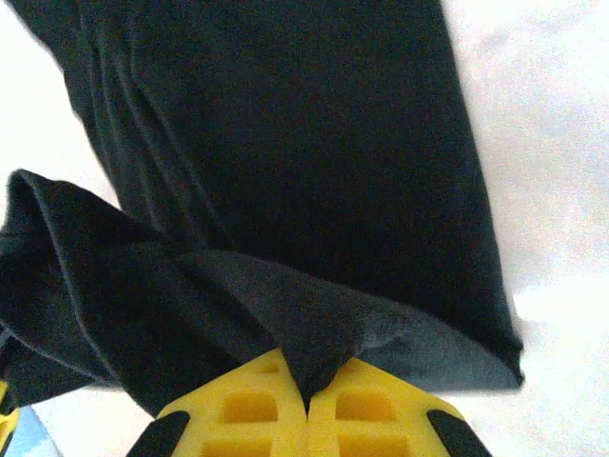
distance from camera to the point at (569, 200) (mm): 148
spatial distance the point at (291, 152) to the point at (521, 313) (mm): 134
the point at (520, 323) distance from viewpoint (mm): 176
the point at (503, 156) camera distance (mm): 153
